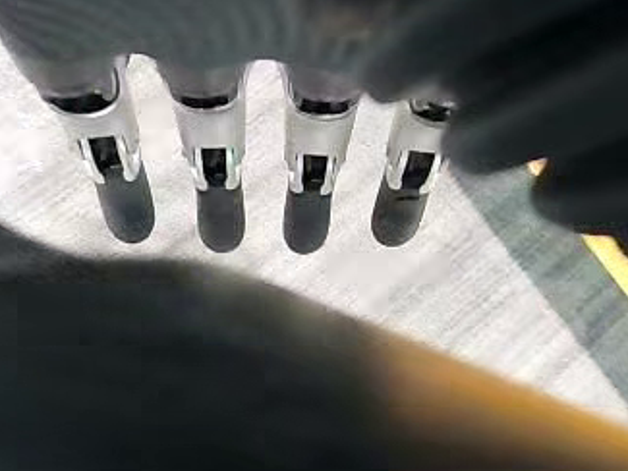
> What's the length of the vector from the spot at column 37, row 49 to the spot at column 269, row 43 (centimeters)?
about 3.6 centimeters
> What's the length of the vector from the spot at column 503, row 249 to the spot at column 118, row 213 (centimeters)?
about 59.8 centimeters
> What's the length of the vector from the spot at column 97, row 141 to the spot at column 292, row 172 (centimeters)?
about 5.0 centimeters
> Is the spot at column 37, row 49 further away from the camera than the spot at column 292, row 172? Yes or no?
no
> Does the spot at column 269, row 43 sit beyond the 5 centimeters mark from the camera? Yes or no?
yes
